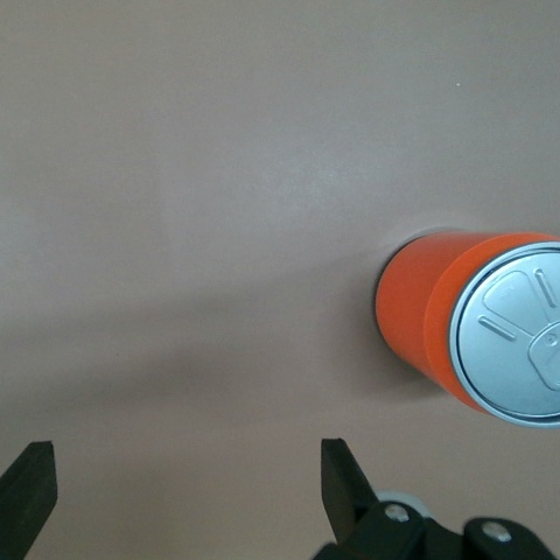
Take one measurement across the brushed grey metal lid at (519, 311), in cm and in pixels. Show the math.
Actual size ≈ 15.9 cm
Opposite edges: (519, 247), (519, 422)
Size in the image = 422 - 247 = 175 px
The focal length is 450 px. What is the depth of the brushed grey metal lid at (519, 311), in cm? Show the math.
Depth = focal length · actual size / size in the image = 450 · 15.9 / 175 = 40.9 cm
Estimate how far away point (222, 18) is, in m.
0.567
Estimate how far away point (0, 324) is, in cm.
63.7
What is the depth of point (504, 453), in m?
0.611
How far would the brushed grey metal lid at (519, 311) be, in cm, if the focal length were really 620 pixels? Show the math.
Depth = focal length · actual size / size in the image = 620 · 15.9 / 175 = 56.3 cm
